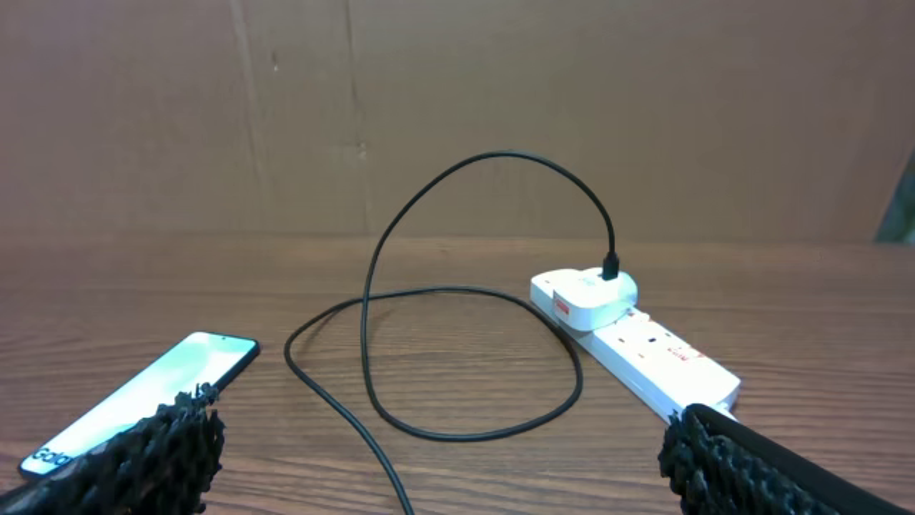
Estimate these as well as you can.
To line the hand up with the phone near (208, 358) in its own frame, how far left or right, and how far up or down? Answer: Left: 21.3 centimetres / down: 17.3 centimetres.
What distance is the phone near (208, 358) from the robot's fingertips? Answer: 37.2 centimetres.
